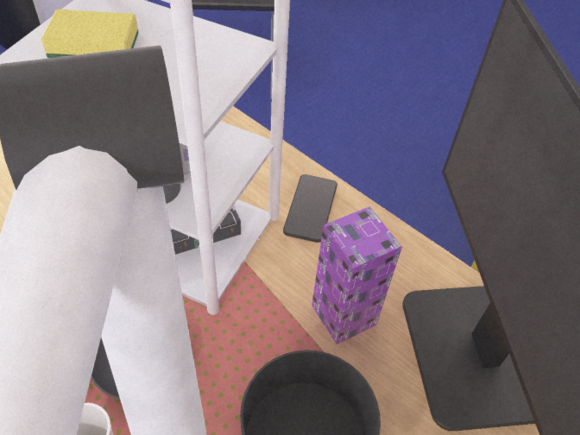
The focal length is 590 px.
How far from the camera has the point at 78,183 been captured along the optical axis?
28.3cm

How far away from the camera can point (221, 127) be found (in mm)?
905

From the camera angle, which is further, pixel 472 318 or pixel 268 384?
pixel 472 318

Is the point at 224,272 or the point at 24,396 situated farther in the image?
the point at 224,272

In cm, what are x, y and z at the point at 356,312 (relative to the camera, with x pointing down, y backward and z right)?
(13.3, -83.1, 9.2)

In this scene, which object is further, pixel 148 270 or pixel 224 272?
pixel 224 272

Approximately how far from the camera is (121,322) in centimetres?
37.2

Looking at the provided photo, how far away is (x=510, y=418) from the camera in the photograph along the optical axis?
0.816 m

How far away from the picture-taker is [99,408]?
0.698 m

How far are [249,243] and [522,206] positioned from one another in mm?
445

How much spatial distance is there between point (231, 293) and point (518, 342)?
16.62 inches

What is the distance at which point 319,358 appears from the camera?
0.780m

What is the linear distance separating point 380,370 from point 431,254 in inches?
9.26

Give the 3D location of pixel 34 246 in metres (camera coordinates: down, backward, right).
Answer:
(0.013, -0.271, -0.117)

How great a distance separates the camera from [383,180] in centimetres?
232.2

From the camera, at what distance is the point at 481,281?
3.173ft

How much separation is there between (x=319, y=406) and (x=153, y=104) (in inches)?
24.56
